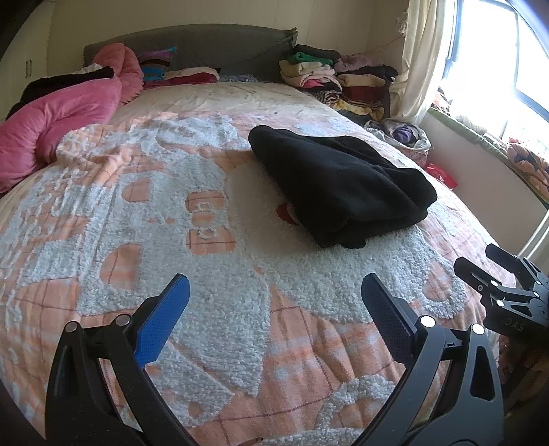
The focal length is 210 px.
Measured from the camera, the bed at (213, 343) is 0.122 m away.
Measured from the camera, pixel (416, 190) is 0.221 m away.
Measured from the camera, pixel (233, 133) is 0.432 m away.
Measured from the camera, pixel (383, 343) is 0.135 m away.
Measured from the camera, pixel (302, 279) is 0.174 m away.
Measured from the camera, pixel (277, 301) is 0.155 m away.
